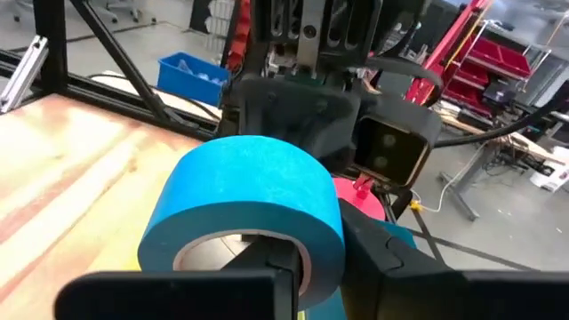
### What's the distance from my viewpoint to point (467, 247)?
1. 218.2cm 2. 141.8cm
1.

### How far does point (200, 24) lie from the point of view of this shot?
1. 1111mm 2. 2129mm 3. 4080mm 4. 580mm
3.

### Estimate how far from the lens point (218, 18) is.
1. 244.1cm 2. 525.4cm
1.

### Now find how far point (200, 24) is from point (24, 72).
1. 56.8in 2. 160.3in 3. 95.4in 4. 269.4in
2.

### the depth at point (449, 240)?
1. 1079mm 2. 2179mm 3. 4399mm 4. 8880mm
2.

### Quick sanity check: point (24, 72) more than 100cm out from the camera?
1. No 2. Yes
1.

